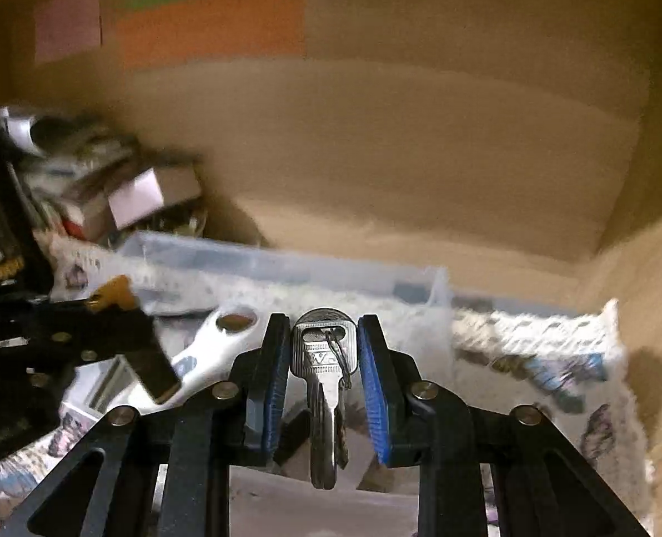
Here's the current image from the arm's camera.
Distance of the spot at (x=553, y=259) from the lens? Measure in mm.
About 308 millimetres.
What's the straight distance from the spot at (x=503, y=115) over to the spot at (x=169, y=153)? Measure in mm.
About 333 millimetres.
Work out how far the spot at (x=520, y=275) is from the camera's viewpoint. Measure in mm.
About 329 millimetres.
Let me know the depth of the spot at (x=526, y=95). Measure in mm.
About 220 millimetres.
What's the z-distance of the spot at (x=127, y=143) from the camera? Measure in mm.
About 310 millimetres.
